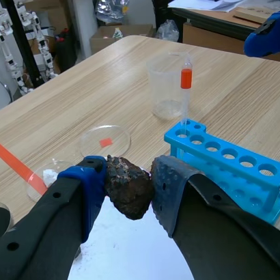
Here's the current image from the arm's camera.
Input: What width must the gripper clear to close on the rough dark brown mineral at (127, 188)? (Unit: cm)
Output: 2.8 centimetres
